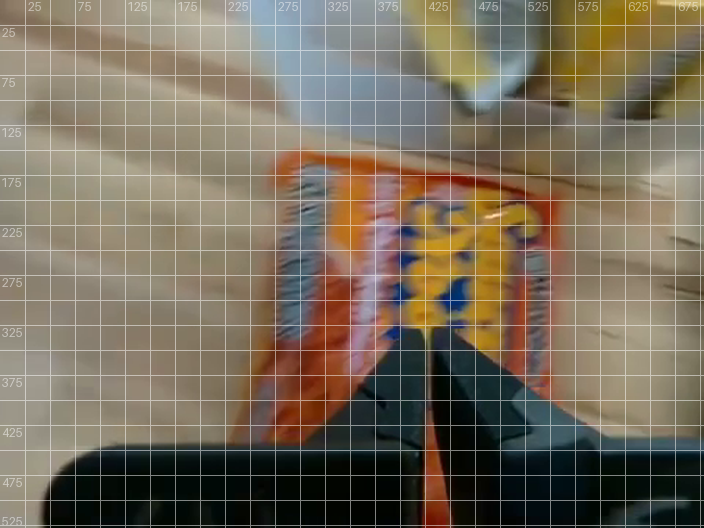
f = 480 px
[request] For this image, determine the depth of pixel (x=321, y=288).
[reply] Approximately 6.7 in.
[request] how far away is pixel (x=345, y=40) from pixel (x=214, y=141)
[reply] Best guess: 3.4 in.
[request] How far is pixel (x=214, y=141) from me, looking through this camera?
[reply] It's 9.2 in away.
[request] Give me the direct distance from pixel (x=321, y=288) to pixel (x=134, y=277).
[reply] Looks like 3.8 in.
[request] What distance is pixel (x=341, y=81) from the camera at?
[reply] Pixel (x=341, y=81) sits about 9.5 in away.
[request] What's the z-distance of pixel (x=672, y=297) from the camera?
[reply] Pixel (x=672, y=297) sits about 8.0 in away.
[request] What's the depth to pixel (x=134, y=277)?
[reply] 8.5 in, roughly.
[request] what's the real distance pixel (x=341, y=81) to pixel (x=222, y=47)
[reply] That's roughly 2.5 in.
